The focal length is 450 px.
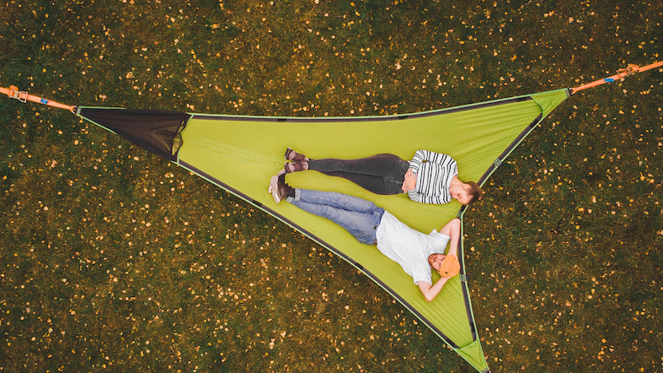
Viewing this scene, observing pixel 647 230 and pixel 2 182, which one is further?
pixel 647 230

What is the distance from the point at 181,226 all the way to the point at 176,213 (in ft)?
0.44

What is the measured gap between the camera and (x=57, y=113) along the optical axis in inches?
163

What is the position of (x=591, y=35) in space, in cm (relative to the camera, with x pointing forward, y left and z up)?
(486, -259, 151)

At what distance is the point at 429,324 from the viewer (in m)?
4.13

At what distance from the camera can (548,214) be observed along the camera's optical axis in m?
4.71

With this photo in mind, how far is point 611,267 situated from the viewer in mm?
4741

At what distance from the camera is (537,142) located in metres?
4.75

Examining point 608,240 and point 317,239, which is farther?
point 608,240

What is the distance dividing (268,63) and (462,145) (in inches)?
79.7

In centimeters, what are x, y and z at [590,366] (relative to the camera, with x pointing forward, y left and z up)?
(466, -258, -182)

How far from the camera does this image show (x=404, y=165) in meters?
3.98

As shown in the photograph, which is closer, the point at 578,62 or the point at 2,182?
the point at 2,182

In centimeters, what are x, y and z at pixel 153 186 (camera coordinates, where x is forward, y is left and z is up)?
(426, 174, 0)

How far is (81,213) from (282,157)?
205 cm

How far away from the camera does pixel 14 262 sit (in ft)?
13.2

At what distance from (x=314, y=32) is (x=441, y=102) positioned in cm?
145

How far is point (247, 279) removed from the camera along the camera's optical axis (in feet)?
14.2

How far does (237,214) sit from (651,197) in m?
4.16

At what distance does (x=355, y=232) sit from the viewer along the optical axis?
3961 millimetres

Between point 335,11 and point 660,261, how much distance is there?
4098 millimetres
